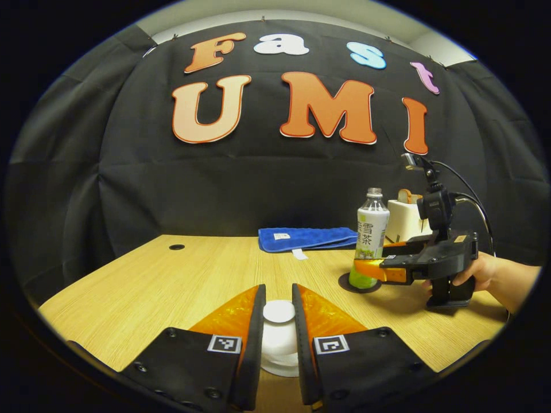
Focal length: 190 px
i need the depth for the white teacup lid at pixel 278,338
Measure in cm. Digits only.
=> 8.0
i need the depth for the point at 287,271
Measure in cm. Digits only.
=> 41.5
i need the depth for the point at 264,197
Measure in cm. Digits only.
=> 63.3
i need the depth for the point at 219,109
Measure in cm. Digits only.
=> 55.1
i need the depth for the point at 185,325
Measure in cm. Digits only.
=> 19.3
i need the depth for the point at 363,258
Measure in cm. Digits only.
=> 28.6
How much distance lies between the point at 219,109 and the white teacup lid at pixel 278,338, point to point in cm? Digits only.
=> 70.5
